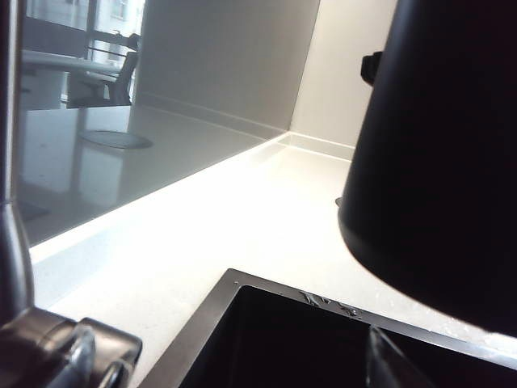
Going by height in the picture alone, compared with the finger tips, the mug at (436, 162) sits higher.
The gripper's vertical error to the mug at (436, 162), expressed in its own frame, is 4.2 centimetres up.
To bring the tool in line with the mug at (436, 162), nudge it right.
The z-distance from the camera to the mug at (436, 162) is 9.1 centimetres.
